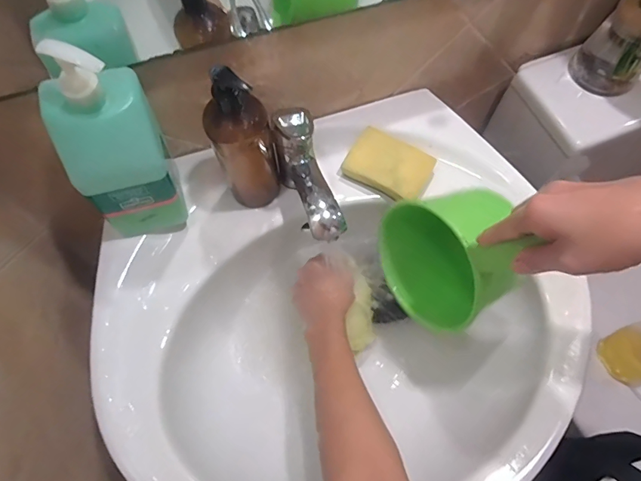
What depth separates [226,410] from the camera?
1.646 ft

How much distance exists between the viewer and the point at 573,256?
27.2 centimetres

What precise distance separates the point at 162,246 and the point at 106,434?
206 millimetres

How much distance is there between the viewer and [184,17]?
457 mm

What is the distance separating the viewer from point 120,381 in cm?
43.6

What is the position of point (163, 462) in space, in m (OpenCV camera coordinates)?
(-0.155, 0.219, 0.415)

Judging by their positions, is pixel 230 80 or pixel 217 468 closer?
pixel 230 80

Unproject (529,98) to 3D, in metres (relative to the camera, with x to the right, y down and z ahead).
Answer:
(0.286, -0.194, 0.576)

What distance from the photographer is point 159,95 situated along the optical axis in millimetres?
456

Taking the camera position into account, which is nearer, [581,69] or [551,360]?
[551,360]

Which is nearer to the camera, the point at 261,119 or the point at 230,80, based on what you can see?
the point at 230,80

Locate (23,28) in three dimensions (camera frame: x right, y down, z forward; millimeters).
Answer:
(-458, -327, 648)

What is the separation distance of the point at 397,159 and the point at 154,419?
40.5 centimetres

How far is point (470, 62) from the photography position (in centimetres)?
59.2

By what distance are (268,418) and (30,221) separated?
395mm

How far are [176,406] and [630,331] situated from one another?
739 mm

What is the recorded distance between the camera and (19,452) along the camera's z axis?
389 mm

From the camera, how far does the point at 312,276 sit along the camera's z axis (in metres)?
0.494

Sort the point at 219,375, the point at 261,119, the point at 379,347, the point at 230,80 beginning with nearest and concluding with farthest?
the point at 230,80, the point at 261,119, the point at 219,375, the point at 379,347

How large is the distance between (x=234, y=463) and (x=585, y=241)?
0.404 meters

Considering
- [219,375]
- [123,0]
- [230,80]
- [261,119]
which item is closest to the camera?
[230,80]

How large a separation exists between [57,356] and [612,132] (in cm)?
74.1

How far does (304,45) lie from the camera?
46.0cm
